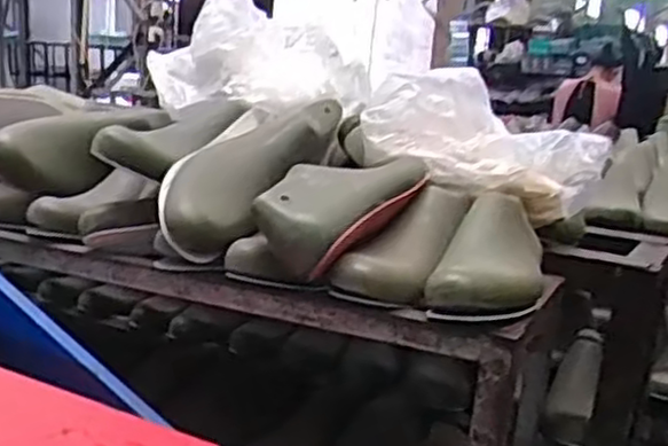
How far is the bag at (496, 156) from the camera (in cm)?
95.0
